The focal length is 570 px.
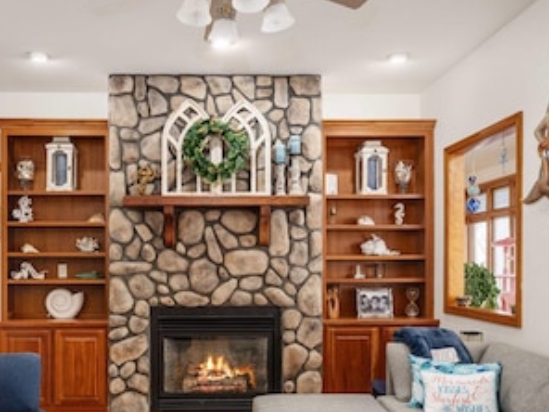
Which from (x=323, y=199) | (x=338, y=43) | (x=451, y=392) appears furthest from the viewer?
(x=323, y=199)

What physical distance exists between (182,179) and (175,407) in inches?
74.0

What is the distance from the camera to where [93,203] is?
500 centimetres

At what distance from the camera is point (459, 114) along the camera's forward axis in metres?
4.59

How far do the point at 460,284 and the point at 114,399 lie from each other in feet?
9.75

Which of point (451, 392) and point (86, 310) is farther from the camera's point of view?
point (86, 310)

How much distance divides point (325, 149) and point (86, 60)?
2.15 meters

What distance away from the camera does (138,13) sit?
11.5ft

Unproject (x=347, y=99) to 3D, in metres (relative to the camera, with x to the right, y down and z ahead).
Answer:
(0.64, -0.95, 5.33)

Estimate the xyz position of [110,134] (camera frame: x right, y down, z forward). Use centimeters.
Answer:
(-137, -58, 467)

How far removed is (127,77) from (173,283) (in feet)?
5.69

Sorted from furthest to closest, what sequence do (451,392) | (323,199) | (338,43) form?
(323,199) > (338,43) > (451,392)

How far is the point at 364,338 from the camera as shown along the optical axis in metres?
4.79

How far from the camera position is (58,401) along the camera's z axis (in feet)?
14.6

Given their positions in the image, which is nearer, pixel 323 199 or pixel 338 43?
pixel 338 43

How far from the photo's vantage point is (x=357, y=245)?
5.25 m

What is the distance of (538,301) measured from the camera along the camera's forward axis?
3.43 metres

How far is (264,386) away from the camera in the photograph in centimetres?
463

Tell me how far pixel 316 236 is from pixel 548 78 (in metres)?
2.06

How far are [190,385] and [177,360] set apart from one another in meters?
0.23

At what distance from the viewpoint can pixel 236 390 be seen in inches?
181

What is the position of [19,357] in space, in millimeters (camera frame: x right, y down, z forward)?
(-1430, 847, 3018)

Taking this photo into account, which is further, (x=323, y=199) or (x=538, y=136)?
(x=323, y=199)
